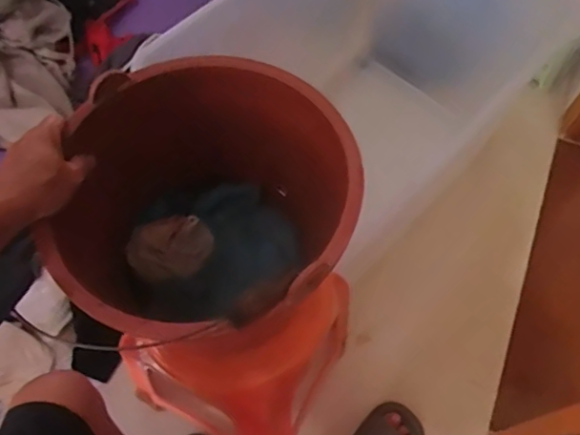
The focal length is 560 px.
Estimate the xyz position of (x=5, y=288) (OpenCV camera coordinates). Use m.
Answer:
(-0.232, 0.058, 0.452)

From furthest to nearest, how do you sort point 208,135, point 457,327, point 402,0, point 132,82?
point 402,0
point 457,327
point 208,135
point 132,82

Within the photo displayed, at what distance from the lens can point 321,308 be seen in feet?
2.478

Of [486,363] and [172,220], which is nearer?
[172,220]

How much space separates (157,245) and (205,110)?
186 mm

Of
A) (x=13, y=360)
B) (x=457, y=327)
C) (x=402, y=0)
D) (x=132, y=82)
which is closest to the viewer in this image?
(x=132, y=82)

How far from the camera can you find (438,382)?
3.870ft

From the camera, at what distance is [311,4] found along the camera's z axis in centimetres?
126.4

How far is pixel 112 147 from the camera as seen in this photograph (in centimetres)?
66.3

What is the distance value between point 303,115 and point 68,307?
2.262 ft

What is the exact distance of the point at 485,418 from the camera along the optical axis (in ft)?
3.753

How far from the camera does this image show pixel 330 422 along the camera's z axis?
1158 mm

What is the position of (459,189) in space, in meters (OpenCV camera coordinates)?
(0.407, -0.068, 1.360)

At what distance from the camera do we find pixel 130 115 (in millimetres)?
648

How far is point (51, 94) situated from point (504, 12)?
111.9 cm

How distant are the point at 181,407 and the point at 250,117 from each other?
62.4 cm

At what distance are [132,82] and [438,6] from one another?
924mm

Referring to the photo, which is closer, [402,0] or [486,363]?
[486,363]

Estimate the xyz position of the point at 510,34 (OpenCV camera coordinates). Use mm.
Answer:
(482, -400, 1238)

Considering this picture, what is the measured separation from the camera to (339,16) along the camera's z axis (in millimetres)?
1345

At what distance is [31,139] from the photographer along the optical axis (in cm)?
55.0

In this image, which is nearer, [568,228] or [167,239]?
[167,239]

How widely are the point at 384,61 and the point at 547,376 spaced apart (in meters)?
0.820
